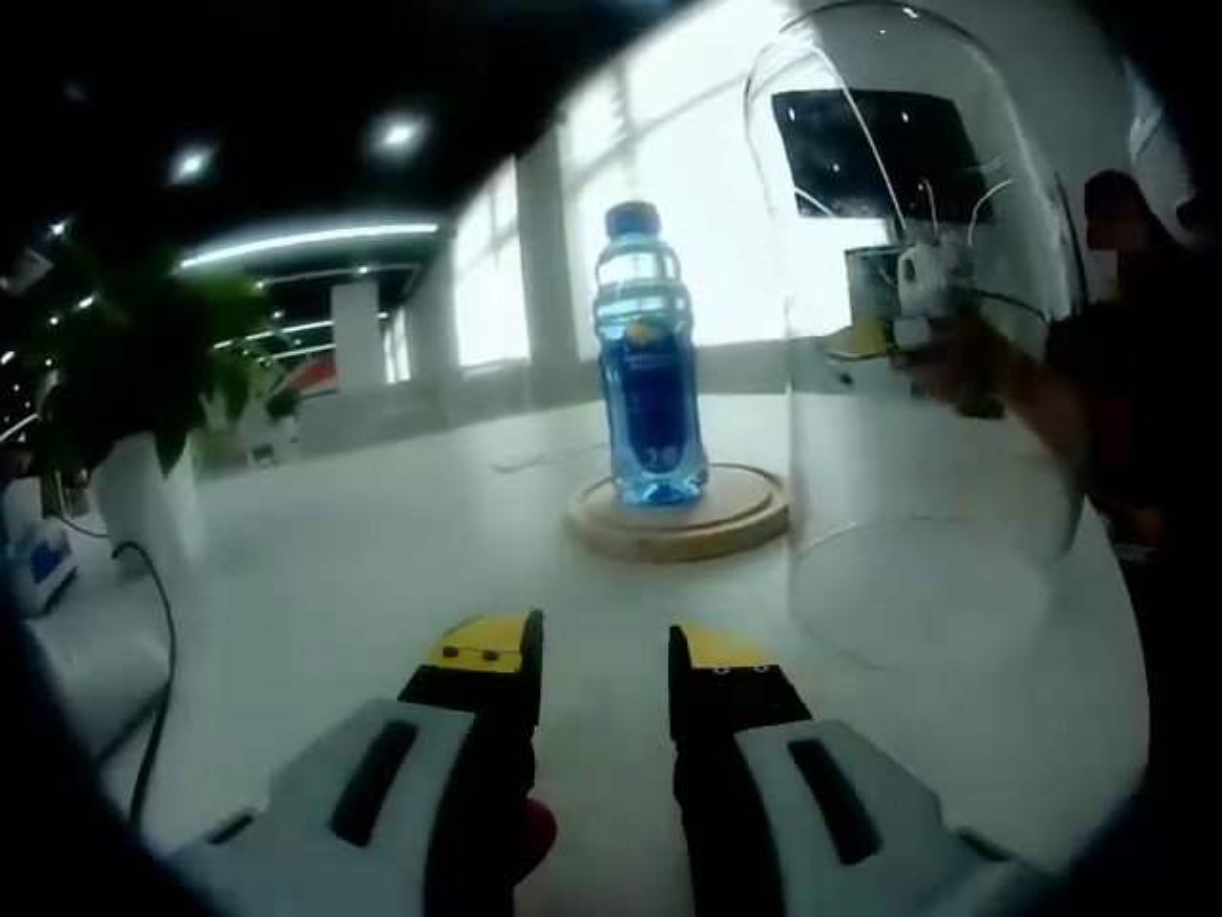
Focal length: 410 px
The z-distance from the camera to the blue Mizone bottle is ten inches.
